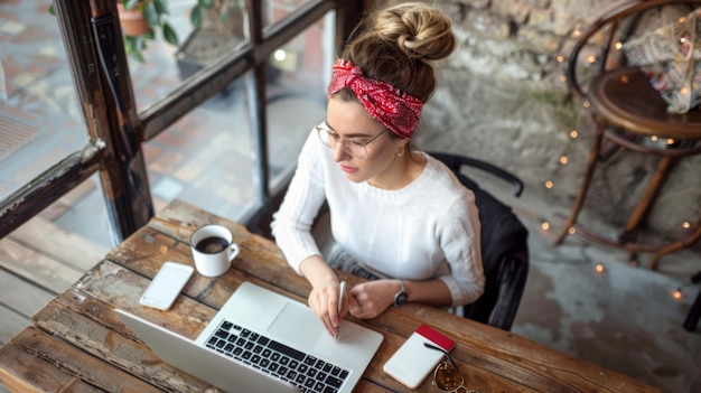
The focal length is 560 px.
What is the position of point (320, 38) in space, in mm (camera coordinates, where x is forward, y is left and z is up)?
(2814, 150, 796)

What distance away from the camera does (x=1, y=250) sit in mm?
1462

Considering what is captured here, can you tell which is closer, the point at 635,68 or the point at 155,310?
the point at 155,310

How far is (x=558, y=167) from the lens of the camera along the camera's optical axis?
2.77m

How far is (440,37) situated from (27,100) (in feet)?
4.00

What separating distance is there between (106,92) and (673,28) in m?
1.90

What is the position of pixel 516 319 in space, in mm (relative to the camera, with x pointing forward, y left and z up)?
(2430, -724, -536)

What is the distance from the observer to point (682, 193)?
2.51 metres

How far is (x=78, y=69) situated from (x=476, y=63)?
73.8 inches

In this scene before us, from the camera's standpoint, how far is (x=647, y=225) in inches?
106

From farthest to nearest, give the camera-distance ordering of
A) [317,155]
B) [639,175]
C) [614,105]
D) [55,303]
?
[639,175] > [614,105] > [317,155] > [55,303]

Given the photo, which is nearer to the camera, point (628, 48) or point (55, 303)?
point (55, 303)

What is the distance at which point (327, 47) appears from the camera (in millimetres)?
2842

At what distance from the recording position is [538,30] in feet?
8.26

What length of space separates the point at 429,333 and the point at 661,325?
1636mm

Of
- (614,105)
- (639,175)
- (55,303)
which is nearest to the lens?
(55,303)

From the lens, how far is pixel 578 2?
2365 mm

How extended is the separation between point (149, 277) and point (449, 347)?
2.43 ft

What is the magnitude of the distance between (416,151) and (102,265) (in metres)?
0.86

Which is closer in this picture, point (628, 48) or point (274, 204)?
point (628, 48)

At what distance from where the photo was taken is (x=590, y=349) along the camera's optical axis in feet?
7.60

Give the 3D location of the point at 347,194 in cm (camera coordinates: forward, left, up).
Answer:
(154, 1, 1)

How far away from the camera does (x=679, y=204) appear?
2549 mm
